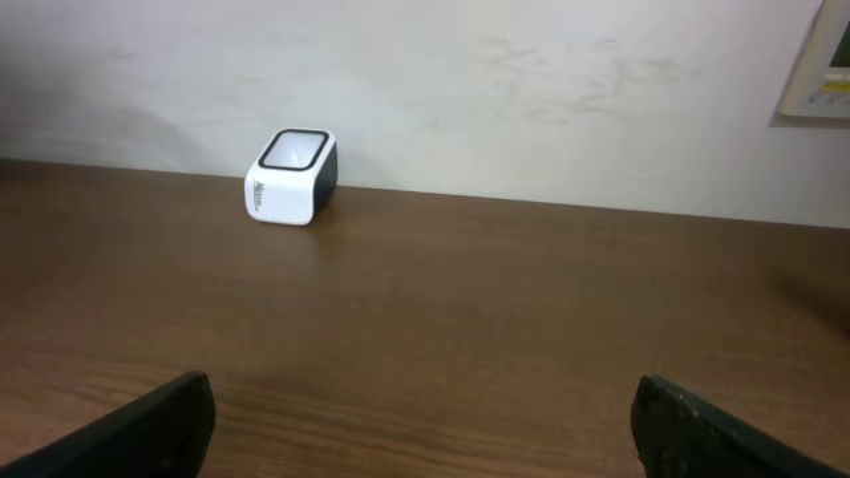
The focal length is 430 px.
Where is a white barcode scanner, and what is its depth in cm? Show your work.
Position in the image: (290, 179)
Edges: (246, 177), (336, 177)
Span in pixels = 336 − 246 = 90 px
Real span ≈ 11.6 cm
Depth = focal length × real span / span in pixels = 430 × 11.6 / 90 = 55.4 cm
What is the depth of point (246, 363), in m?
0.335
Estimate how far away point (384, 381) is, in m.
0.322
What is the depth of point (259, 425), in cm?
28.6
